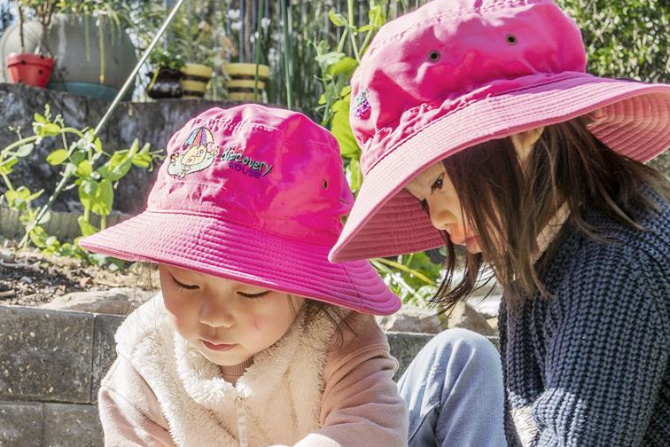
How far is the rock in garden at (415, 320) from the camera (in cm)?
448.4
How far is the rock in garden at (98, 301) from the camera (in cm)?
392.4
